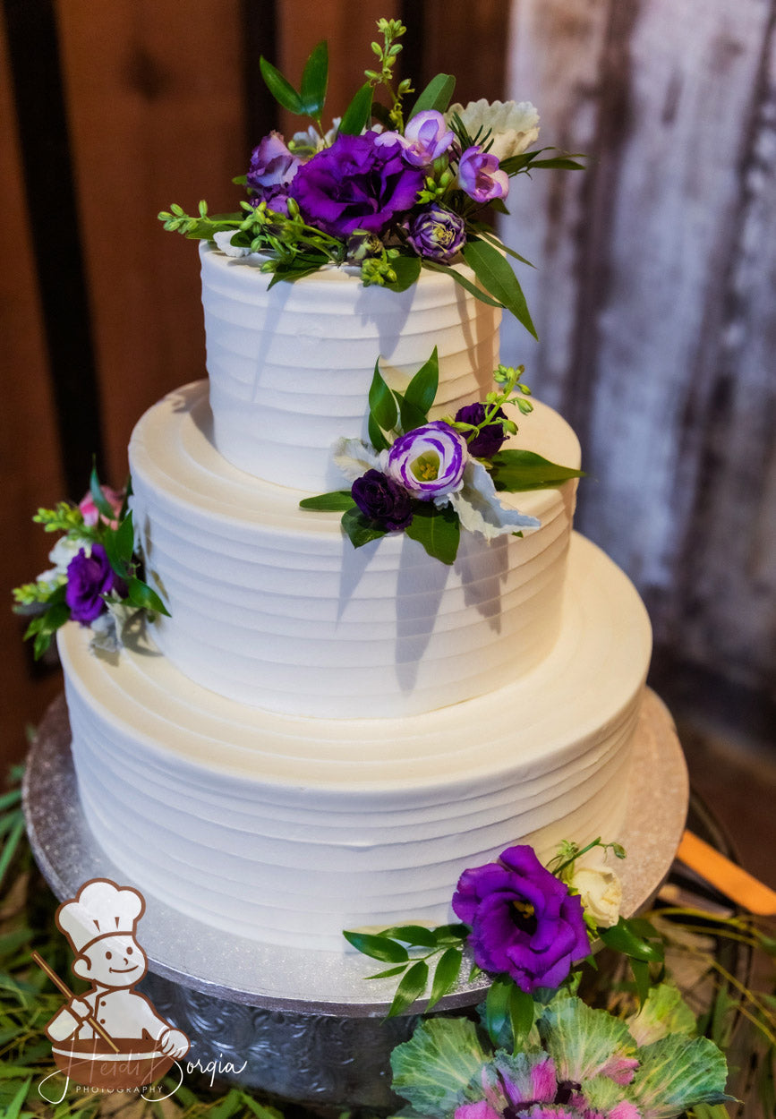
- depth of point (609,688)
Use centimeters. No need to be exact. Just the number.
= 83
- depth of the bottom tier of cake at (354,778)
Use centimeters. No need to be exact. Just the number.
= 74
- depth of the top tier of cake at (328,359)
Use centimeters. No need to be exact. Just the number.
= 76
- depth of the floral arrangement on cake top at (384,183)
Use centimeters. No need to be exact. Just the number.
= 75
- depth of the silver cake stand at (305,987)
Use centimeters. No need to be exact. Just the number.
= 76
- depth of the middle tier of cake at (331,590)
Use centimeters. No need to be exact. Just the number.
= 75
